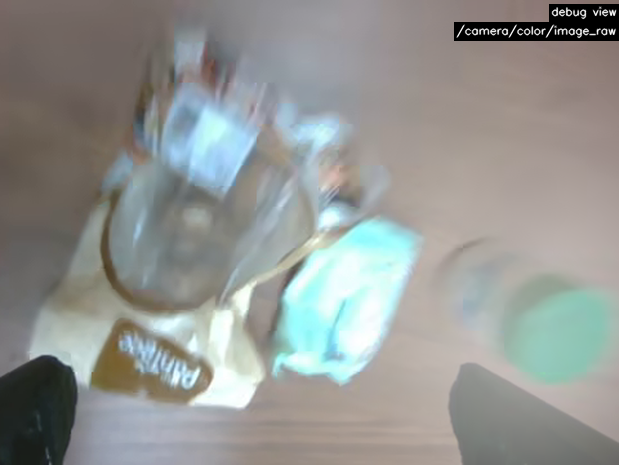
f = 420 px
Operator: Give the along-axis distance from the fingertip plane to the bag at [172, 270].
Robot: 14.6 cm
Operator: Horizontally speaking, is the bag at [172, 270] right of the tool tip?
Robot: no
